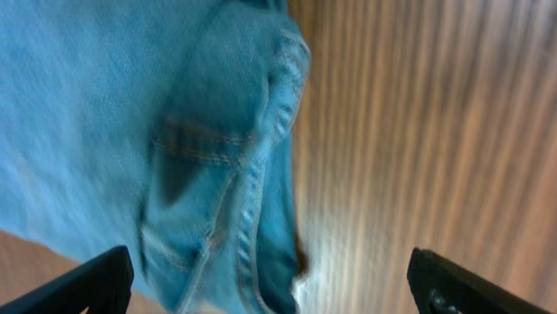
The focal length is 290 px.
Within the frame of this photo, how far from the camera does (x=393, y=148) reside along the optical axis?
0.450 feet

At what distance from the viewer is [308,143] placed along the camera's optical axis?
14.7 cm

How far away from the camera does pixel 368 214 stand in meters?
0.151

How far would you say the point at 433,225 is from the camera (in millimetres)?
145

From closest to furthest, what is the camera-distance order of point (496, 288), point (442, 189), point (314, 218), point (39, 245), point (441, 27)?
point (496, 288), point (441, 27), point (442, 189), point (314, 218), point (39, 245)

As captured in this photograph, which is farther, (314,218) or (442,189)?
(314,218)

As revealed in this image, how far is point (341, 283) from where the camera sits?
0.169 metres

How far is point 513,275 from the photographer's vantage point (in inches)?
5.62

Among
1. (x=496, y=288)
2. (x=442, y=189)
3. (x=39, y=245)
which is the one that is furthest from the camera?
(x=39, y=245)

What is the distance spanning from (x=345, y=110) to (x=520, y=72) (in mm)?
71

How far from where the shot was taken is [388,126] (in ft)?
0.443

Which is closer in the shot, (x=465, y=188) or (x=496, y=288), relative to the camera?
(x=496, y=288)

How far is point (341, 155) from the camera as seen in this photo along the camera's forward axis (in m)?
0.145

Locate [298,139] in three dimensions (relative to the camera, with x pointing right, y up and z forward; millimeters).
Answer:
(10, 9, 148)

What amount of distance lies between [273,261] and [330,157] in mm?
67

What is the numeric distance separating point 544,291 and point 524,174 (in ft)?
0.208

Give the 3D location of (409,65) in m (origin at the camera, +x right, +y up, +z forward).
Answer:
(0.057, 0.040, 0.125)

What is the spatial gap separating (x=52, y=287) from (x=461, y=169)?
0.154 metres

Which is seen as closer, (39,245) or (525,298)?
(525,298)

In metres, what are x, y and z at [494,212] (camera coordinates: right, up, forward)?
(0.102, -0.026, 0.135)

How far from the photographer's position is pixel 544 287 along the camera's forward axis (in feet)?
0.463

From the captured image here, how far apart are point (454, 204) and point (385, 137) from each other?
0.154 ft

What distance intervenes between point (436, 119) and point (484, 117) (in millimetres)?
19
